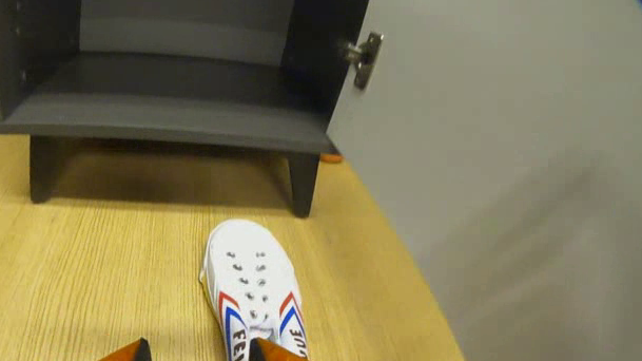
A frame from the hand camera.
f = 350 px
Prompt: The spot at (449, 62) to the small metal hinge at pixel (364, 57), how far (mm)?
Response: 101 mm

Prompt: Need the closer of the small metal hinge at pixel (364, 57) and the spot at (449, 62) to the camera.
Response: the spot at (449, 62)

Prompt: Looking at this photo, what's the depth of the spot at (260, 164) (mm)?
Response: 504 mm

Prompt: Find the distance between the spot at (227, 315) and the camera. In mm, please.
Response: 228 mm

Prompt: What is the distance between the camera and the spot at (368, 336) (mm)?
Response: 309 mm

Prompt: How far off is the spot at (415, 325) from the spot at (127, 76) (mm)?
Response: 483 mm

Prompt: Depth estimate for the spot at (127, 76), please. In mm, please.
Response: 371 mm

